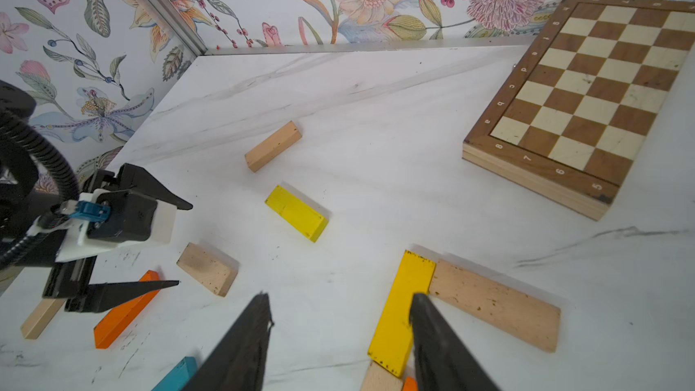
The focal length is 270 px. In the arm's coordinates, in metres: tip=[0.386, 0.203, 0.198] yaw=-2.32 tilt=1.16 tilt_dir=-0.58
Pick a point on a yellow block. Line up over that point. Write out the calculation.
Yellow block: at (391, 345)
Where the gripper would land: (412, 355)
Gap right in the picture ~ -0.016 m
Gap up in the picture ~ 0.007 m
Picture right, in the arm's axes = (cos(yaw), sin(yaw)) = (cos(-2.32), sin(-2.32)) = (-0.681, -0.732)
Picture up, in the arm's axes = (-sin(yaw), cos(yaw)) = (0.732, -0.681)
Move = gap right * picture right + gap up * picture up = -0.016 * (-0.681, -0.732) + 0.007 * (0.732, -0.681) = (0.016, 0.007) m
Target = tip + move = (0.386, 0.203) + (0.016, 0.007) = (0.402, 0.210) m
Distance to move = sqrt(0.016**2 + 0.007**2) = 0.017 m
Already lined up (within 0.02 m)? 0.017 < 0.02, so yes
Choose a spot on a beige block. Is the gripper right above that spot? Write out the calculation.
Beige block: at (208, 270)
Where the gripper would land: (412, 355)
Gap right in the picture ~ -0.231 m
Gap up in the picture ~ 0.082 m
Picture right, in the arm's axes = (cos(yaw), sin(yaw)) = (cos(-2.32), sin(-2.32)) = (-0.681, -0.732)
Picture up, in the arm's axes = (-sin(yaw), cos(yaw)) = (0.732, -0.681)
Move = gap right * picture right + gap up * picture up = -0.231 * (-0.681, -0.732) + 0.082 * (0.732, -0.681) = (0.217, 0.113) m
Target = tip + move = (0.386, 0.203) + (0.217, 0.113) = (0.603, 0.316) m
Distance to move = sqrt(0.217**2 + 0.113**2) = 0.245 m
Lined up (within 0.02 m)? 0.245 >= 0.02, so no
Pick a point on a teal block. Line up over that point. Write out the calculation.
Teal block: at (187, 363)
Where the gripper would land: (412, 355)
Gap right in the picture ~ -0.231 m
Gap up in the picture ~ -0.004 m
Picture right, in the arm's axes = (cos(yaw), sin(yaw)) = (cos(-2.32), sin(-2.32)) = (-0.681, -0.732)
Picture up, in the arm's axes = (-sin(yaw), cos(yaw)) = (0.732, -0.681)
Move = gap right * picture right + gap up * picture up = -0.231 * (-0.681, -0.732) + (-0.004) * (0.732, -0.681) = (0.154, 0.172) m
Target = tip + move = (0.386, 0.203) + (0.154, 0.172) = (0.540, 0.375) m
Distance to move = sqrt(0.154**2 + 0.172**2) = 0.231 m
Already lined up (within 0.02 m)? 0.231 >= 0.02, so no
